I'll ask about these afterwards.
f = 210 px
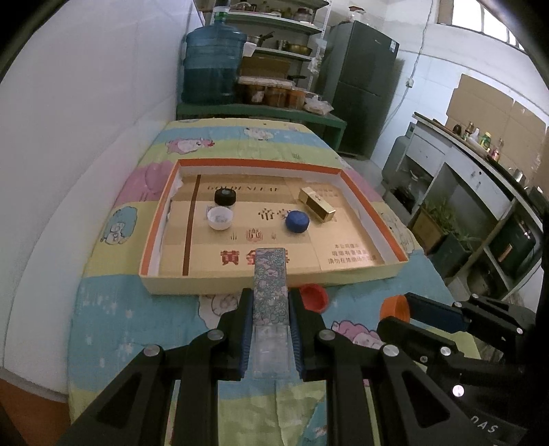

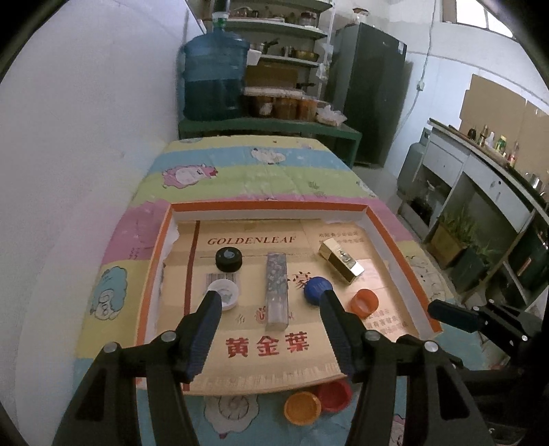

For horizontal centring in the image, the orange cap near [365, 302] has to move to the left.
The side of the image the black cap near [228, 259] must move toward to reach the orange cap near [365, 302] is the right.
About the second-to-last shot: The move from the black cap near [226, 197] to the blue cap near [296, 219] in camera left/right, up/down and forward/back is 9.1 cm right, 3.0 cm down and 0.6 cm back.
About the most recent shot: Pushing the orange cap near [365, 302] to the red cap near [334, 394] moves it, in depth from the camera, closer
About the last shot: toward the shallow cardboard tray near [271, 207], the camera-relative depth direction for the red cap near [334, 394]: farther
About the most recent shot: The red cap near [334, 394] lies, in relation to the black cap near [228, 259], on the right side of it in the image.
